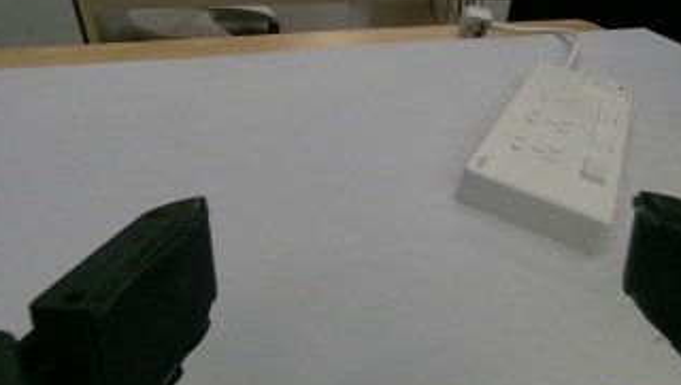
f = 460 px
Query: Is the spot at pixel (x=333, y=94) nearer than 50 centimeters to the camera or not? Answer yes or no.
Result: Yes.
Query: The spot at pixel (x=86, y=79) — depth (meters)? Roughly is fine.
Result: 0.37 meters.
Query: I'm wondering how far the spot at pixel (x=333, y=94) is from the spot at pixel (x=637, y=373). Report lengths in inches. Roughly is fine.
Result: 11 inches.
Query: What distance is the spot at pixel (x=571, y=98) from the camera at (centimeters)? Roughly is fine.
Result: 35 centimeters.
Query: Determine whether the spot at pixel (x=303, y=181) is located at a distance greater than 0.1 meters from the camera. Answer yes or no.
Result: Yes.
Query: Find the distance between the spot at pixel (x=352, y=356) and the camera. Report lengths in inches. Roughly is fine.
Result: 8 inches.
